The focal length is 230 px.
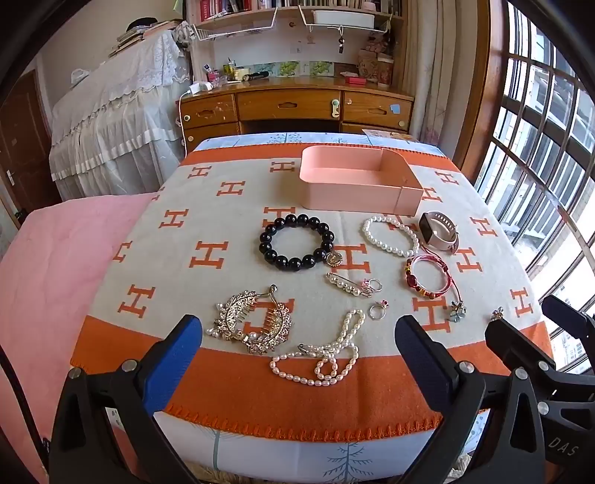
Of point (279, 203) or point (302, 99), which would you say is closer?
point (279, 203)

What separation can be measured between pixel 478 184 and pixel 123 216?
1.364 meters

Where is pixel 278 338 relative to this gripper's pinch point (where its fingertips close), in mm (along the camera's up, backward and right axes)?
(-47, -76, -16)

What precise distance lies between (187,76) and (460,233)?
59.35 inches

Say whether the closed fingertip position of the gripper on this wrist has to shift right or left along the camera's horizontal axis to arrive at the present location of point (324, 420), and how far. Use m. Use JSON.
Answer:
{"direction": "right", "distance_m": 0.024}

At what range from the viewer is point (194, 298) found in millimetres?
238

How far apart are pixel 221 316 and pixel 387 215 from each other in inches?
10.33

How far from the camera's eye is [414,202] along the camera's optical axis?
0.295 m

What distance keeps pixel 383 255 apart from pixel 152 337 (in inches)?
11.36

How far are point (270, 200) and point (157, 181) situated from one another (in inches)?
46.41

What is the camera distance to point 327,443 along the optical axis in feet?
0.458

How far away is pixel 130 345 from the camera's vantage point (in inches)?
7.66

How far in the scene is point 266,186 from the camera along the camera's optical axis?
0.372 metres

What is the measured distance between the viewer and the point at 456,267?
24.9 centimetres

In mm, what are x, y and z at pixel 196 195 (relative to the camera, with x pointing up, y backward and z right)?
(100, -368, -175)

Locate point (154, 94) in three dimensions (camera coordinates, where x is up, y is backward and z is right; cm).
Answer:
(86.5, -84.6, -77.3)

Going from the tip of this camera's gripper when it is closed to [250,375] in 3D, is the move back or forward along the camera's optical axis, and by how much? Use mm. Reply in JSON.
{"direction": "forward", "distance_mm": 53}

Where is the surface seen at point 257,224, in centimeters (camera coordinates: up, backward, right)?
(3.8, -31.1, -5.3)

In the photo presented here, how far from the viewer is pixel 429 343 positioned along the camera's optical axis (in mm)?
74

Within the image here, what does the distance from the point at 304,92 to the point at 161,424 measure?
113.5 centimetres

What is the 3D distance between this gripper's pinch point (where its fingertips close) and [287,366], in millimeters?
90

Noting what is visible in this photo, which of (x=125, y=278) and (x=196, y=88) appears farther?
(x=196, y=88)

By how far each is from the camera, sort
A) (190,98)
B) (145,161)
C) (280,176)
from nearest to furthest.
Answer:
(280,176)
(190,98)
(145,161)

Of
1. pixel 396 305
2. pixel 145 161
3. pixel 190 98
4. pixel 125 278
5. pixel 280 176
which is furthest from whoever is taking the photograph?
pixel 145 161

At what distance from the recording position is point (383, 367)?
0.596 feet

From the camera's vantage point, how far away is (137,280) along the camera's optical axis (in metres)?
0.253

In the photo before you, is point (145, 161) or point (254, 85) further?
point (145, 161)
